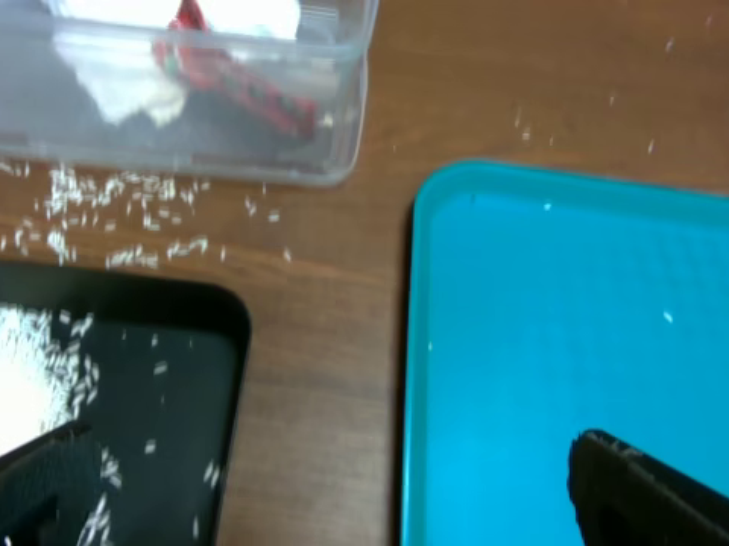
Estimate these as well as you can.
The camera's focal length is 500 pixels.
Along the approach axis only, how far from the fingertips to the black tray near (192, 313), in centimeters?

About 14.9 cm.

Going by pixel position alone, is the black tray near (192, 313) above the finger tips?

Yes.

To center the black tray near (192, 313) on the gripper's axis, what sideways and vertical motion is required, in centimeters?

Left 7.5 cm; down 5.8 cm.

